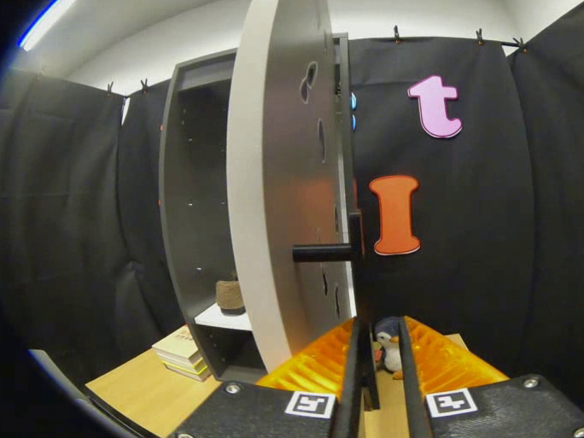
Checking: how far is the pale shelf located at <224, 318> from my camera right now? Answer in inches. I'd say 19.6in.
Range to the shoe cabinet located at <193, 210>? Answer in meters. It's roughly 0.560m from the lens.
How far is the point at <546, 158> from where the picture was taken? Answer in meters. I'd estimate 0.646m.
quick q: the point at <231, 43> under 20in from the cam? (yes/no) no
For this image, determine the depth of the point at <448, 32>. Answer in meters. 0.839m or so.
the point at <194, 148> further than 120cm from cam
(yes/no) no
